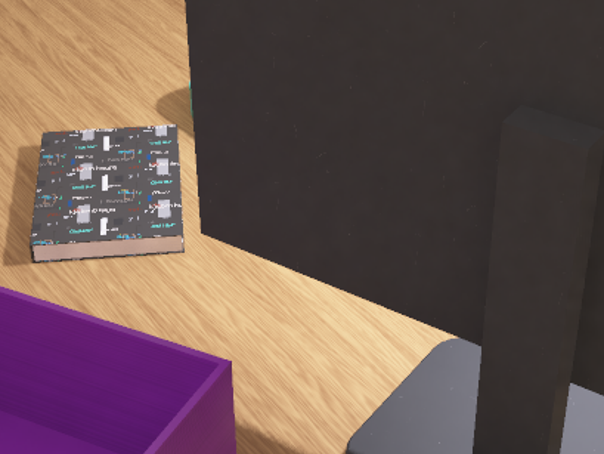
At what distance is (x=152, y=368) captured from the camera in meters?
0.860

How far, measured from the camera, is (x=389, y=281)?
2.996 feet

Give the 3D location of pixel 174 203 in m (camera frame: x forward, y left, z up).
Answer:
(1.162, 0.113, 0.021)

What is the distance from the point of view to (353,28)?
82.2 cm

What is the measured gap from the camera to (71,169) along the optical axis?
1.211 m

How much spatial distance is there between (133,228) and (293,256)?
0.728ft

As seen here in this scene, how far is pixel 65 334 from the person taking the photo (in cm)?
88.4

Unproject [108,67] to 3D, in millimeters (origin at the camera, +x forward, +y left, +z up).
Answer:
(1417, 209, 173)

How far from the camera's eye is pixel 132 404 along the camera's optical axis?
890mm

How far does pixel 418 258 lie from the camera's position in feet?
2.905

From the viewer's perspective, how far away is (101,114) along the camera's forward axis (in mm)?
1332

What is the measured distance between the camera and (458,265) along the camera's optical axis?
0.867 metres

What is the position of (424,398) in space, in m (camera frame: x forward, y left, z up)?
(0.960, -0.091, -0.127)
